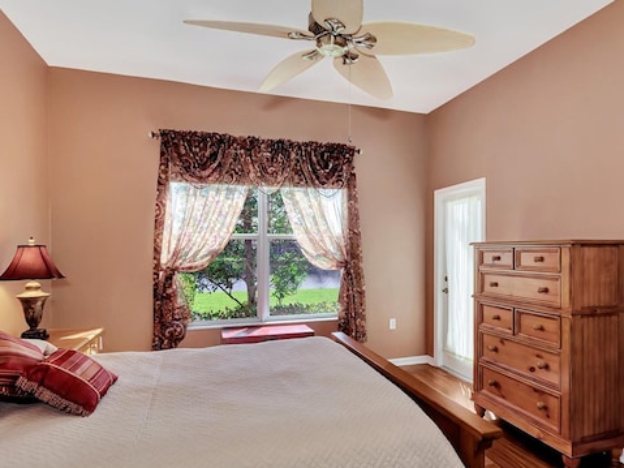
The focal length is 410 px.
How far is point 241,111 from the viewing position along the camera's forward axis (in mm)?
4240

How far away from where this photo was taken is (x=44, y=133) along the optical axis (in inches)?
149

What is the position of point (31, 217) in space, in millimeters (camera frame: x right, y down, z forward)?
(-2174, -127, 3483)

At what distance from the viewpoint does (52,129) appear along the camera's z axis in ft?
12.6

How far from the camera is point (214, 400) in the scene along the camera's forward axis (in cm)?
168

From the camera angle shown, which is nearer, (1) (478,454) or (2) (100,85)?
(1) (478,454)

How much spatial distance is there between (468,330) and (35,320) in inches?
143

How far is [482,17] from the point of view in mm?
2730

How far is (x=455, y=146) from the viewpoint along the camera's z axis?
166 inches

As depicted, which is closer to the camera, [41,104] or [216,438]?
[216,438]

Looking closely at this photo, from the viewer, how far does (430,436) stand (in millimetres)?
1364

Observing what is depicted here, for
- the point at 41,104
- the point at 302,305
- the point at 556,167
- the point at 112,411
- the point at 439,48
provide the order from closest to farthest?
1. the point at 112,411
2. the point at 439,48
3. the point at 556,167
4. the point at 41,104
5. the point at 302,305

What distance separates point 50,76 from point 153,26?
1.37 m

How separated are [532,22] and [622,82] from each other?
73 cm

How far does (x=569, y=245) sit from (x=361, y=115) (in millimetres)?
2801

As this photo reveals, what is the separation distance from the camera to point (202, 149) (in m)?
4.06

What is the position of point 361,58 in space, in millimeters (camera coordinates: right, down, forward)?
(297, -1026, 2435)

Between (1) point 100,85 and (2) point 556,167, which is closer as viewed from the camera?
(2) point 556,167

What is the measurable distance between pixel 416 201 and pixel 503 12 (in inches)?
90.2

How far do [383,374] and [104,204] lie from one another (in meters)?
3.04

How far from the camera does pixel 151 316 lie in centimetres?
398

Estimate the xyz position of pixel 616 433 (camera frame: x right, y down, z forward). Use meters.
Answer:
(1.86, 1.22, 2.32)

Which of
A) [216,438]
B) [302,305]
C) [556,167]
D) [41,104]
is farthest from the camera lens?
[302,305]
